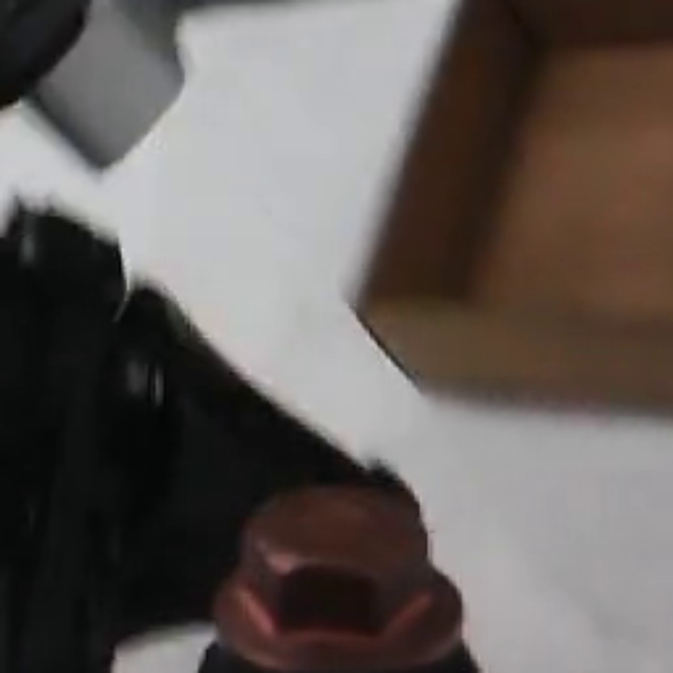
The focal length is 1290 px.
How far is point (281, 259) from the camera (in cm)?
49.2
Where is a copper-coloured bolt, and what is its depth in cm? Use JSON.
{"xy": [333, 589], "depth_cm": 9.8}
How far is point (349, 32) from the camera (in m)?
0.541
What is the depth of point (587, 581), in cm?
36.9
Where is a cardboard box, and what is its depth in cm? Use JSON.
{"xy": [640, 207], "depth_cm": 42.7}
